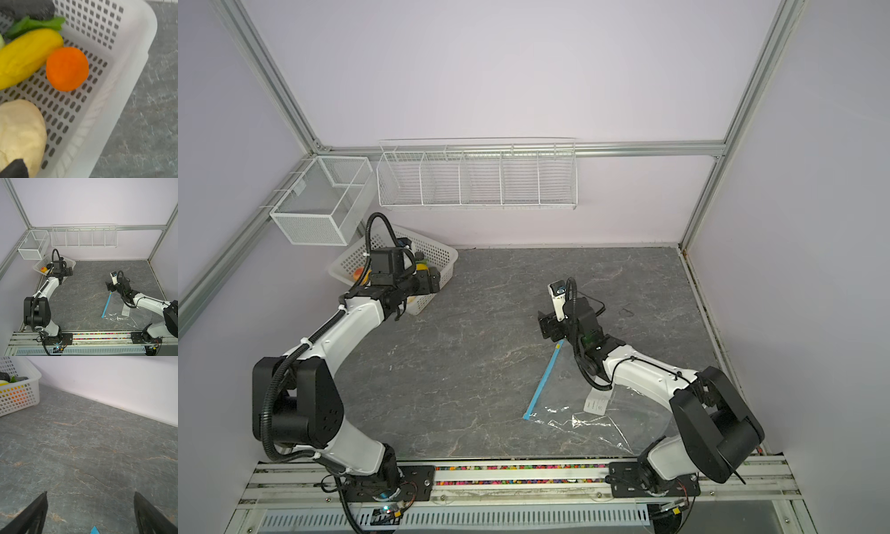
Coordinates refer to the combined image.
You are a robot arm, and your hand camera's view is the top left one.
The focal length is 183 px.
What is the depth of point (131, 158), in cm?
25.3
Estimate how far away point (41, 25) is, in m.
0.270
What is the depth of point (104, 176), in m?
0.242
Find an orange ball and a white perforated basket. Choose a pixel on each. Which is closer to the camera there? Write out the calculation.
Orange ball: at (67, 69), depth ≈ 24.5 cm
White perforated basket: at (147, 32), depth ≈ 21.2 cm
Depths: 21.2 < 24.5
Closer to the camera: white perforated basket
